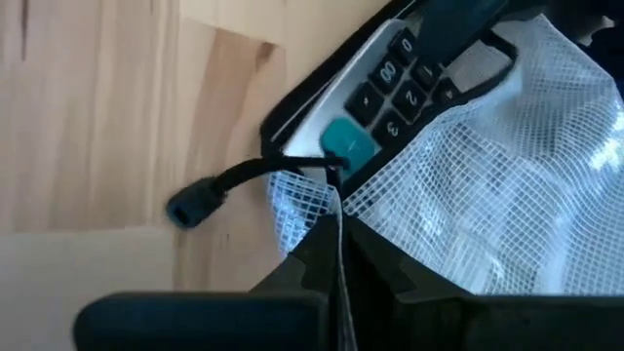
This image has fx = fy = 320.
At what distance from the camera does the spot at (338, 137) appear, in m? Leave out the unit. 0.120
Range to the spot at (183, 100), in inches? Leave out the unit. 4.1
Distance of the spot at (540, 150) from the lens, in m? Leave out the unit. 0.159
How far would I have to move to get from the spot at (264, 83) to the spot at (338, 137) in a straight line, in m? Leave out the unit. 0.036
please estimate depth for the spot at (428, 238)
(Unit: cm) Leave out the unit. 13.6
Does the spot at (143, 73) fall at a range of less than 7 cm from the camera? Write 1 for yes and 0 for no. 0
